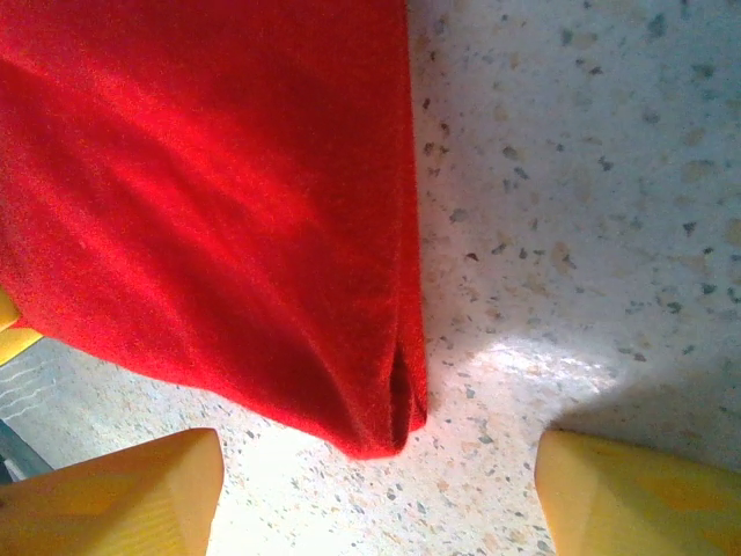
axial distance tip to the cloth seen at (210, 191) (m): 0.019
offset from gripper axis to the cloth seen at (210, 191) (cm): 3.3 left, 4.9 up
